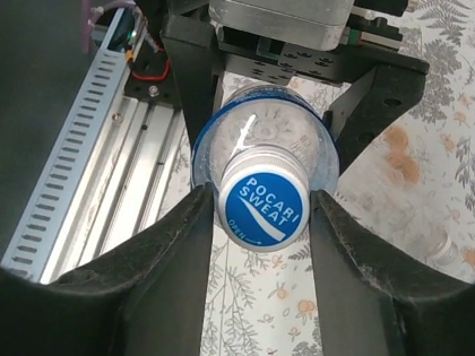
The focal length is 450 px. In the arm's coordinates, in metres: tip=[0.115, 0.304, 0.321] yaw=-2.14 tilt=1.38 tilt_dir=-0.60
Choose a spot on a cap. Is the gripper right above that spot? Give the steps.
Cap: pixel (264, 203)
Spot straight below the gripper: (260, 198)
Gap right in the picture ≈ 0.000 m
Gap up in the picture ≈ -0.005 m
Picture right, in the arm's axes = (cos(yaw), sin(yaw)) = (cos(-2.14), sin(-2.14)) = (-0.539, -0.842)
Picture up, in the arm's axes = (-sin(yaw), cos(yaw)) = (0.842, -0.539)
Move = gap right * picture right + gap up * picture up = 0.000 * (-0.539, -0.842) + (-0.005) * (0.842, -0.539) = (-0.004, 0.003) m
Goal = tip + move = (0.115, 0.304) + (-0.004, 0.003) = (0.111, 0.307) m
Distance to move = sqrt((-0.004)^2 + 0.003^2) = 0.005 m
Lined up (within 0.02 m)? 0.005 < 0.02, so yes
